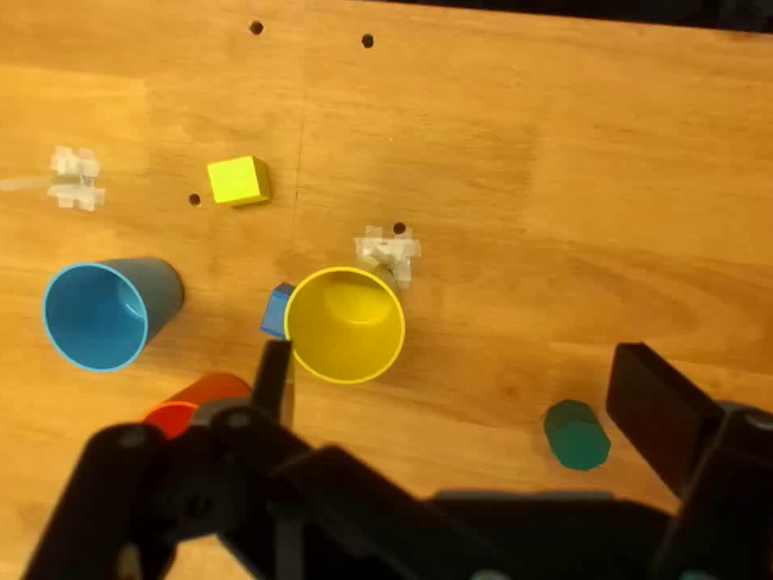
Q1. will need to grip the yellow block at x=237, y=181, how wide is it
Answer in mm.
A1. Approximately 43 millimetres

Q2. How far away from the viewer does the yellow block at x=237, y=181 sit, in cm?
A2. Approximately 42 centimetres

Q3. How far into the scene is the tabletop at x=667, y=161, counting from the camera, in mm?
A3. Approximately 395 millimetres

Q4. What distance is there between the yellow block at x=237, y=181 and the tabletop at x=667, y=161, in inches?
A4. Approximately 12 inches

